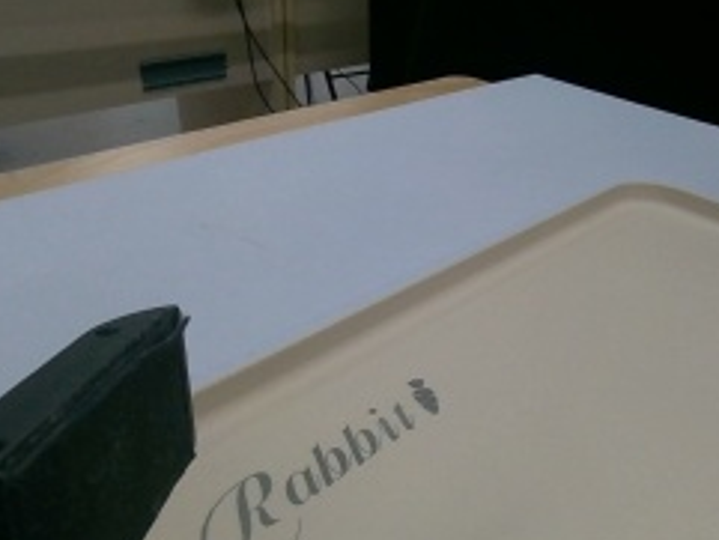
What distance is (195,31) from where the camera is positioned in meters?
1.48

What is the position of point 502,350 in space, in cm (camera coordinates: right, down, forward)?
(6.1, 3.4, 27.0)

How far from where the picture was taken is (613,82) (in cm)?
106.4

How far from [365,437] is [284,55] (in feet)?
5.06

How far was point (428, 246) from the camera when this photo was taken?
1.158 feet

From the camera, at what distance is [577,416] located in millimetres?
236

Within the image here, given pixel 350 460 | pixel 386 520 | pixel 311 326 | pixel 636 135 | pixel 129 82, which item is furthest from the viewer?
pixel 129 82

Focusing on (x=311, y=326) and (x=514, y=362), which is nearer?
(x=514, y=362)

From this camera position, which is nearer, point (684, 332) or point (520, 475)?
point (520, 475)

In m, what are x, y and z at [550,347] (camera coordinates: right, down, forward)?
(0.083, 0.033, 0.272)

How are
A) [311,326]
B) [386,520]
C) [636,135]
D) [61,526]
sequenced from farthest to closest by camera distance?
[636,135] → [311,326] → [386,520] → [61,526]

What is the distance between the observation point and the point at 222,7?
149.1 centimetres

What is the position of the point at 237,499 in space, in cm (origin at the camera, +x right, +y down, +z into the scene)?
(-3.8, 7.2, 20.4)

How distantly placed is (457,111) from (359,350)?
0.35 metres

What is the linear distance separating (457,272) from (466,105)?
30.7cm

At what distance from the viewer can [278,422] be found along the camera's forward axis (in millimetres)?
233

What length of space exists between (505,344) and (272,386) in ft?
0.33

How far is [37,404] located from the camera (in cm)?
7.0

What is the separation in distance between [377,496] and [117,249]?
0.21 m

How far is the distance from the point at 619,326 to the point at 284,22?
4.865 ft

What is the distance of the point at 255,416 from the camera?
23.5 centimetres

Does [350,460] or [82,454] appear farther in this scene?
[350,460]

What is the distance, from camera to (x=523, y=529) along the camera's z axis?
193 mm
